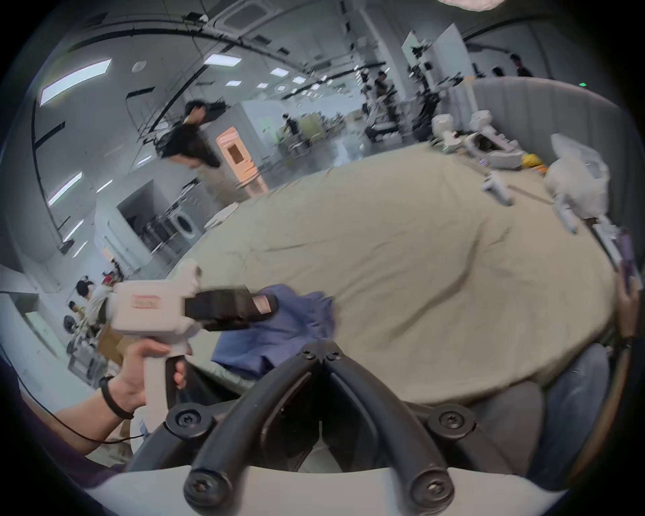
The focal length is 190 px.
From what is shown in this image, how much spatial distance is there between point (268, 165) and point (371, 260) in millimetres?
7407

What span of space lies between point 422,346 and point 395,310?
0.234 feet

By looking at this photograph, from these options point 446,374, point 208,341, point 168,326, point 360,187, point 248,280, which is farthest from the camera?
point 360,187

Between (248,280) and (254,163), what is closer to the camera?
(248,280)

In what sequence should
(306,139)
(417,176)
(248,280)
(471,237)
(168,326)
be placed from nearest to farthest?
(168,326) → (471,237) → (248,280) → (417,176) → (306,139)

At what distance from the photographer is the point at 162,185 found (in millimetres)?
5019

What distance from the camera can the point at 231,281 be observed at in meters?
0.521

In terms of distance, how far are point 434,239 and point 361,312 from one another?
0.211 metres

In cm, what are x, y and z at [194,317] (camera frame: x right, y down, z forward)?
(-14.3, 6.7, 17.6)

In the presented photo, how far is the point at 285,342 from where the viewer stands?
0.280 metres

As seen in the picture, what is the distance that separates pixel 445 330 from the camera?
214mm

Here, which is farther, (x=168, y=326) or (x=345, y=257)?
(x=345, y=257)

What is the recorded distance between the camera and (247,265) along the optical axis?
0.553 meters

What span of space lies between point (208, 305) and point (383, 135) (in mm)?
4010

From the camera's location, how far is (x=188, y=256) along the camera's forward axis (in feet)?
3.171

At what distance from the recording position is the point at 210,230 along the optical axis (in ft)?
3.809

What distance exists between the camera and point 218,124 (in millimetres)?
5481

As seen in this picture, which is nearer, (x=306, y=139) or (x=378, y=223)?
(x=378, y=223)

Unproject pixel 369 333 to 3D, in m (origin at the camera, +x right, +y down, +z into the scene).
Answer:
(0.069, 0.111, 0.265)

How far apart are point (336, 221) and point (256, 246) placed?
288 mm

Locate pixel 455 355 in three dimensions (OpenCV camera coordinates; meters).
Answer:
(0.169, 0.124, 0.184)

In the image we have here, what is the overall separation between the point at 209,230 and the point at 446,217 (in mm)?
1353

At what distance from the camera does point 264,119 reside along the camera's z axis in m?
5.649
